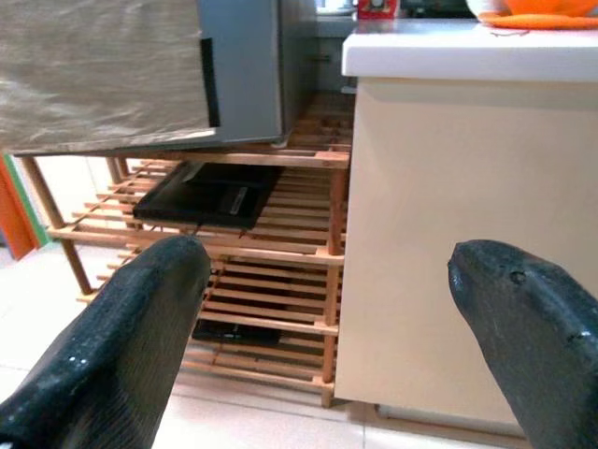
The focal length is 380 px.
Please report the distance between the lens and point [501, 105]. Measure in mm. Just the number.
465
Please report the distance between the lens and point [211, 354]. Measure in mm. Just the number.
973
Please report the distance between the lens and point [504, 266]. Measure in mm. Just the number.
79
